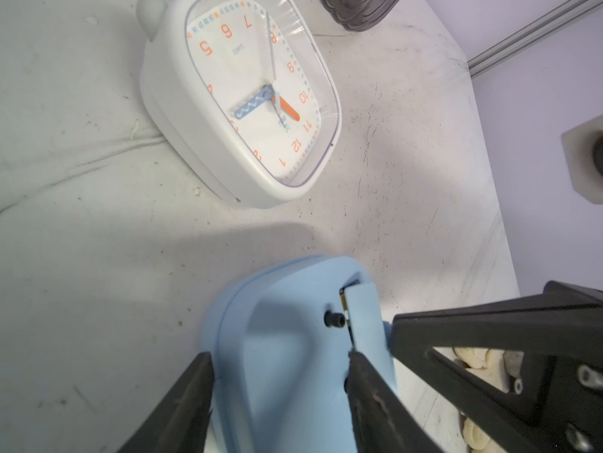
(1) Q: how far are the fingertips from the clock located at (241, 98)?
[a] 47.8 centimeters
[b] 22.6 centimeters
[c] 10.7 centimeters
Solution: c
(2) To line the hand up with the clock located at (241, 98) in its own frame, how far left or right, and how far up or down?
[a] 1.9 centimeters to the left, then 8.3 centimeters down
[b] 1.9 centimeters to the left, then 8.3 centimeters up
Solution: b
